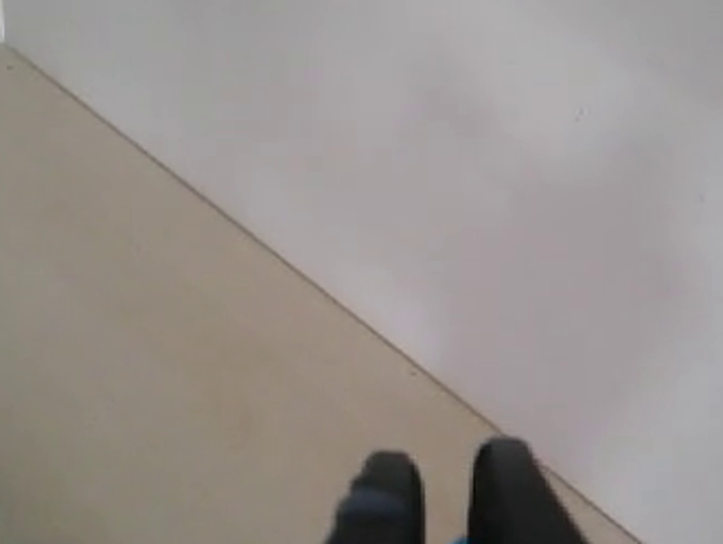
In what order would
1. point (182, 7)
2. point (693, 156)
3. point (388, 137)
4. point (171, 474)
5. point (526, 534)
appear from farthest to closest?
point (182, 7), point (388, 137), point (171, 474), point (693, 156), point (526, 534)

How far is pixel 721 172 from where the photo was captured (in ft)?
1.225

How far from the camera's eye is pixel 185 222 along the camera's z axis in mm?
564

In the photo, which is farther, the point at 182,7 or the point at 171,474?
the point at 182,7

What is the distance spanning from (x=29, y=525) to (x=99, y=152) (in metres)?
0.251

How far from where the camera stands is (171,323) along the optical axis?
1.658 ft

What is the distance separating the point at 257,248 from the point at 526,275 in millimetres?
150

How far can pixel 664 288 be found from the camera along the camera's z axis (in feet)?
1.380

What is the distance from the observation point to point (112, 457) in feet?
1.451

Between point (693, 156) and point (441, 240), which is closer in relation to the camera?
point (693, 156)

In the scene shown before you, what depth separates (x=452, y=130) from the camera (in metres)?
0.474

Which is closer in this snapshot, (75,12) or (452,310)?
(452,310)

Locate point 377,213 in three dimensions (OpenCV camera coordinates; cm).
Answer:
(0.8, -2.9, 53.2)

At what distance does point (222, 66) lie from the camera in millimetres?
582

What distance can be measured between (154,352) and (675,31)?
264 millimetres

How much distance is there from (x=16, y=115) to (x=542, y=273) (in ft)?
1.081

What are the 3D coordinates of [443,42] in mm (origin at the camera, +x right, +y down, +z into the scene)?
(35, -97, 455)

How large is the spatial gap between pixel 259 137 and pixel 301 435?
0.190 m

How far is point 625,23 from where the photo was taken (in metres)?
0.378

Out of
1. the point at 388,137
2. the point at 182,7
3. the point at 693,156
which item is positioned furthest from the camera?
the point at 182,7

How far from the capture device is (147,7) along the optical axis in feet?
2.001

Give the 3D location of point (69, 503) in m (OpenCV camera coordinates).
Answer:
(-0.110, 0.087, 0.424)

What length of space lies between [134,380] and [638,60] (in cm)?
25.0
